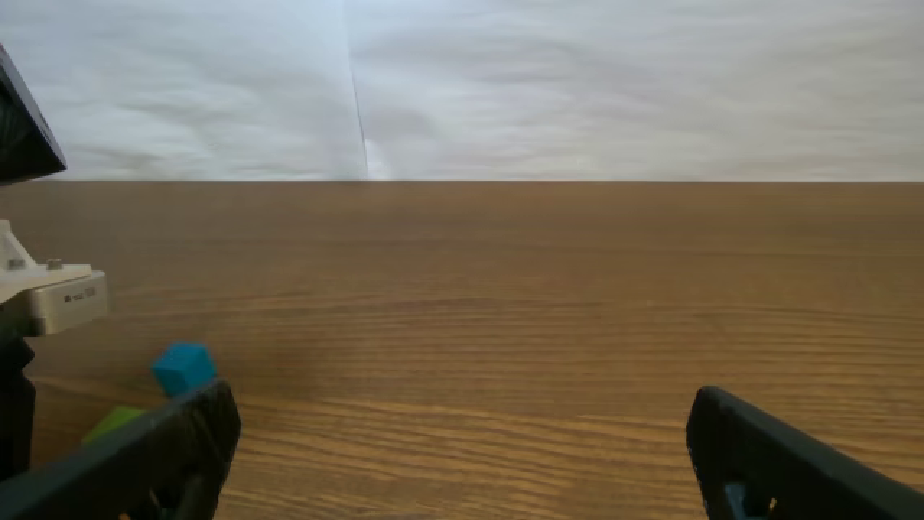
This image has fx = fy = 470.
Taken left-right from the claw, the blue cube at pixel (184, 367) is located 19.8 cm left.
Along where the gripper points, the separation between its tips and the blue cube at pixel (184, 367) is 18.1 cm.
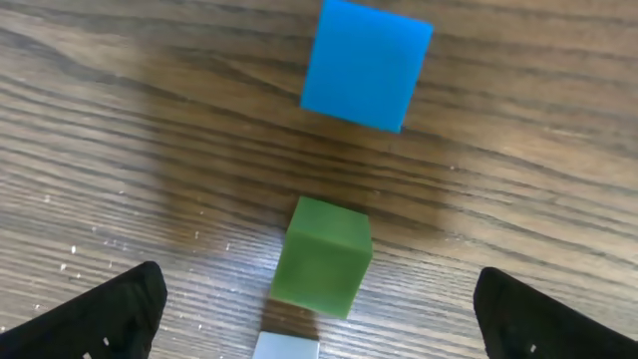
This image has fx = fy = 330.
Taken left-right from the claw, the blue cube at pixel (366, 65) is located 1.1 cm right.
Along where the gripper points, the separation between its tips and the blue cube at pixel (366, 65) is 0.8 cm.
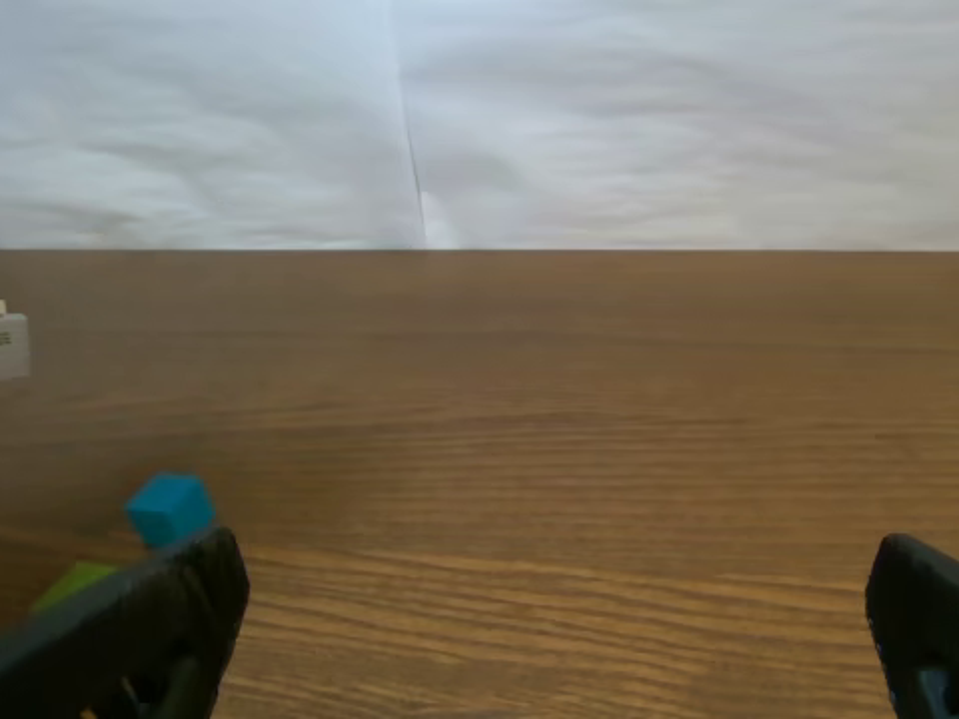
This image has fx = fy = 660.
Taken left-right from the claw, the blue cube at pixel (170, 508) is located 19.9 cm left.
Along where the gripper points, the separation between its tips and the blue cube at pixel (170, 508) is 18.1 cm.
